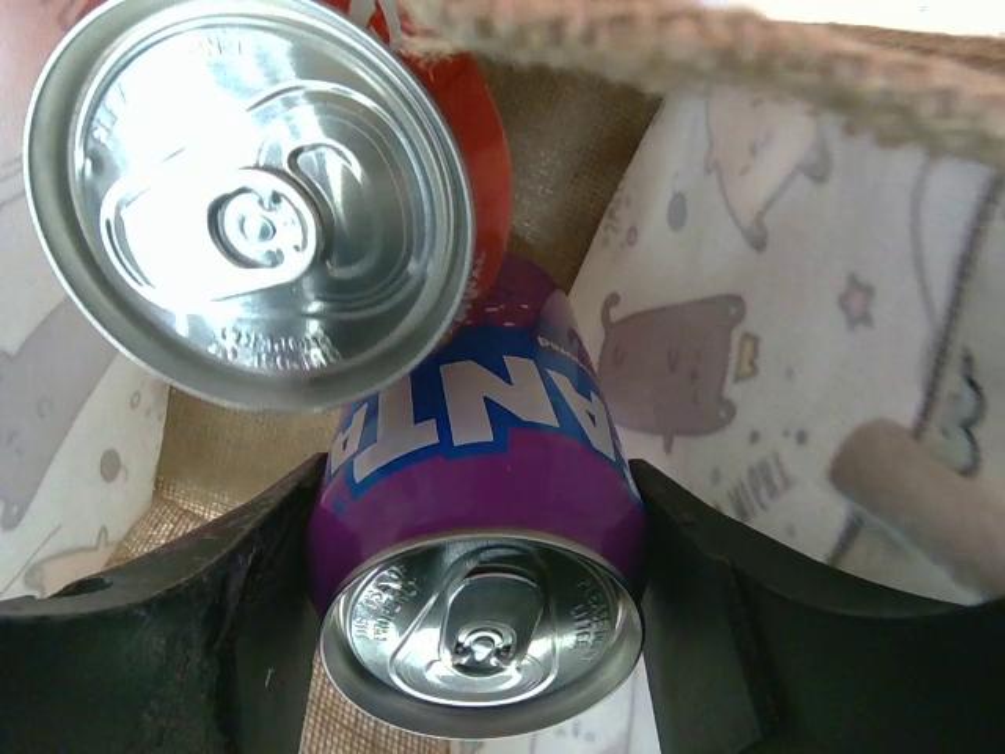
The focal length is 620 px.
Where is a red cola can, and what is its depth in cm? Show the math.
Pixel: (277, 223)
Edge pixels: (29, 205), (509, 205)
Apparent span = 509 - 29 = 480 px
Actual span ≈ 6.1 cm
Distance from the camera = focal length * actual span / apparent span = 620 * 6.1 / 480 = 7.9 cm
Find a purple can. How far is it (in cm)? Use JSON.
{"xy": [476, 538], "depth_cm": 8.7}
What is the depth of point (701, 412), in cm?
12.2
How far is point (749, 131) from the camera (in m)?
0.119
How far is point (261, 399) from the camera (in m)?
0.089
